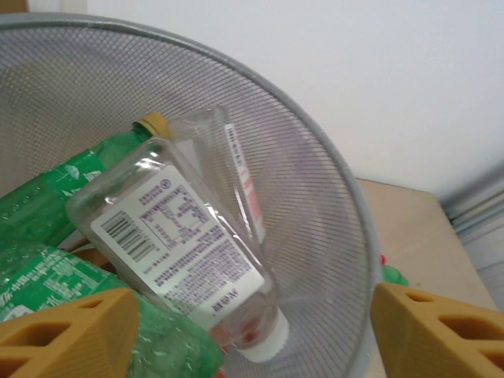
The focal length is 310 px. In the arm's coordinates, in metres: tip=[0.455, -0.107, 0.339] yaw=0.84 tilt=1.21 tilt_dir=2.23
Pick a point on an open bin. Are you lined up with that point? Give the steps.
Open bin: at (322, 189)
Where the gripper would land if it went straight down: (188, 349)
Error right in the picture ≈ 0.085 m
Error up in the picture ≈ 0.116 m
Picture right, in the arm's axes = (cos(yaw), sin(yaw)) = (cos(0.84), sin(0.84)) = (0.667, 0.745)
Picture up, in the arm's axes = (-sin(yaw), cos(yaw)) = (-0.745, 0.667)
Move = error right × picture right + error up × picture up = 0.085 × (0.667, 0.745) + 0.116 × (-0.745, 0.667) = (-0.030, 0.141) m
Target = tip + move = (0.455, -0.107) + (-0.030, 0.141) = (0.425, 0.034) m
Distance to move = √((-0.030)² + 0.141²) = 0.144 m
Lined up (within 0.02 m)? 0.144 ≥ 0.02, so no
